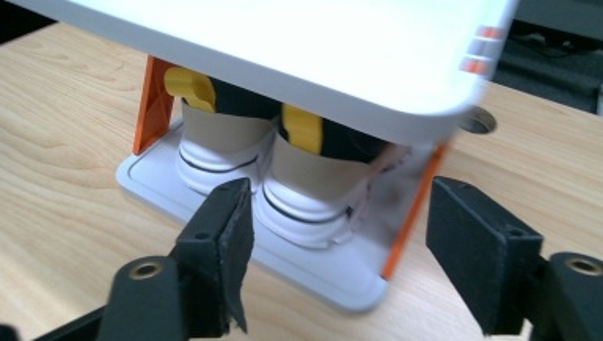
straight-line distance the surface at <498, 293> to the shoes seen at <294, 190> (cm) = 16.6
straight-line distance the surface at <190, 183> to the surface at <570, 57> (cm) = 223.6
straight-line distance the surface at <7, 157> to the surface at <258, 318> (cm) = 28.3
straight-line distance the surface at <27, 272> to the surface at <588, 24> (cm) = 227.1
